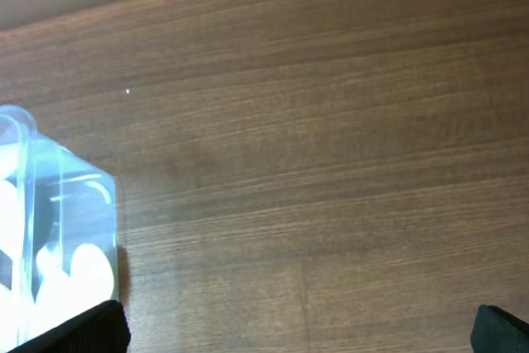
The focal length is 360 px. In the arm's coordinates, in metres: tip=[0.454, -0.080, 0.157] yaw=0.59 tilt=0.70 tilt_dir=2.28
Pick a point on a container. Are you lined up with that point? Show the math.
Container: at (32, 197)
Spot straight below the gripper: (321, 299)
Offset right in the image ≈ -0.164 m
Offset up in the image ≈ 0.057 m
Image right, in the arm's axes = (cos(yaw), sin(yaw)) = (cos(0.59), sin(0.59)) = (0.831, 0.556)
Image up, in the arm's axes = (-sin(yaw), cos(yaw)) = (-0.556, 0.831)
Move = offset right · image right + offset up · image up = -0.164 · (0.831, 0.556) + 0.057 · (-0.556, 0.831) = (-0.168, -0.044) m
Target = tip + move = (0.454, -0.080) + (-0.168, -0.044) = (0.286, -0.124) m
Distance to move = √((-0.168)² + (-0.044)²) = 0.174 m
Lined up (within 0.02 m)? 0.174 ≥ 0.02, so no
